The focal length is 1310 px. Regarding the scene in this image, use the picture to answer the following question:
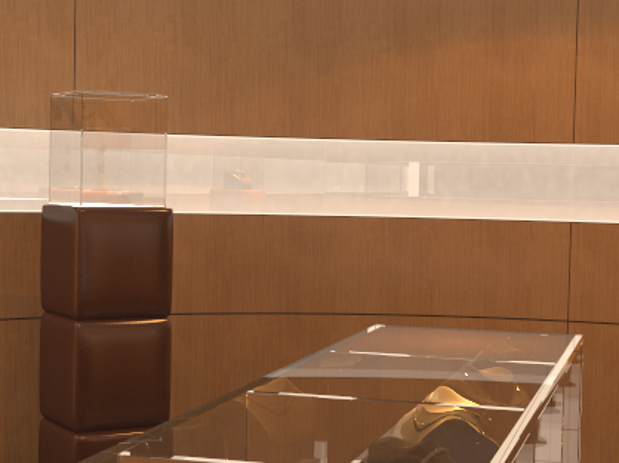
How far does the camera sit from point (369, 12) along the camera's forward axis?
6851 mm

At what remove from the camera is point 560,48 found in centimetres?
674

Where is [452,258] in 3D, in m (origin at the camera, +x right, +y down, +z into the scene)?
(0.75, 0.14, 6.89)

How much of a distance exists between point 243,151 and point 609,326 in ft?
6.85

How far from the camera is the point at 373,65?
686 cm

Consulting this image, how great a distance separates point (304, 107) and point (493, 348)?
3.66m

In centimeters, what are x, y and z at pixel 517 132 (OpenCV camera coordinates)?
(108, -52, 681)

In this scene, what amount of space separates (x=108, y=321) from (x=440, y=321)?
1.96m

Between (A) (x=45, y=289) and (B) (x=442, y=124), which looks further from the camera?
(B) (x=442, y=124)

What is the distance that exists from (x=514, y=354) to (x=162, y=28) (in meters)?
3.86

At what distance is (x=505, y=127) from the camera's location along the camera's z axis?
268 inches

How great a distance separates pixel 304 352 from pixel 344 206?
80cm

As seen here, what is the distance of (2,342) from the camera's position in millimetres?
6340

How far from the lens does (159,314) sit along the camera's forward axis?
5.84m

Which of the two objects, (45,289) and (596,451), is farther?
(596,451)

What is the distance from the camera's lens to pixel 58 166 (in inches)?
232

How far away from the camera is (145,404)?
5.81 metres

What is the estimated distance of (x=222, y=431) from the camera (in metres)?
2.20

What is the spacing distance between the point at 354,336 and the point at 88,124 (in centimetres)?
249

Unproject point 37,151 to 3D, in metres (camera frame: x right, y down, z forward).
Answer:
(-1.32, -0.39, 6.40)
